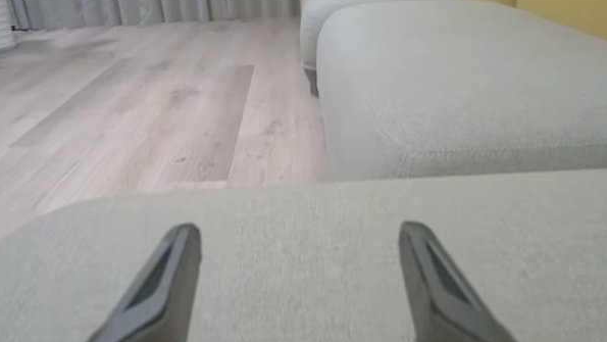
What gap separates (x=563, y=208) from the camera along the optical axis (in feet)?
1.199

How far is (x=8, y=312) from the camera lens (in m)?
0.301

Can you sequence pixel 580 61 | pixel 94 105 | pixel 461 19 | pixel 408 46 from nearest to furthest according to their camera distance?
1. pixel 580 61
2. pixel 408 46
3. pixel 461 19
4. pixel 94 105

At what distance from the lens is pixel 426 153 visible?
594 mm

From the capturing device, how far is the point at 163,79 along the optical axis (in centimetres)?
217.0

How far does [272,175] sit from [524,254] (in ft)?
3.276

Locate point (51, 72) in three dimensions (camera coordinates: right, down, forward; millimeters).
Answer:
(-1183, -460, 2351)

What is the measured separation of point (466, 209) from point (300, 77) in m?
1.796

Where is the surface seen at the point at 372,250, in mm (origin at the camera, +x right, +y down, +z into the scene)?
(46, 53, 327)

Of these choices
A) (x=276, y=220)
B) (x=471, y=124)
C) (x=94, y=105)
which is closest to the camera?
(x=276, y=220)

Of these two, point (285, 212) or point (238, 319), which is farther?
point (285, 212)

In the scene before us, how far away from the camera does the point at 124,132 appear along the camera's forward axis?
1.609 meters

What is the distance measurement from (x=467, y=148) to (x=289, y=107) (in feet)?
3.950

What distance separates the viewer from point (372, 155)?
2.142 ft

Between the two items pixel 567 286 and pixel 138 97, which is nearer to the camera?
pixel 567 286

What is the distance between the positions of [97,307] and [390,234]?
0.196m

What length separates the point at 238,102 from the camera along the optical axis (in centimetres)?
183.9

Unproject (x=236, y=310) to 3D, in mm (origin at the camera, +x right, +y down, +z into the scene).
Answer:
(-39, 80, 282)

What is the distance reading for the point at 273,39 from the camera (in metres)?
2.846

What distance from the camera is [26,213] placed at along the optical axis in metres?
1.142

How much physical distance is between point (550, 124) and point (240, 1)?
3.176 meters

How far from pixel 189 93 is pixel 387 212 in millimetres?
1694
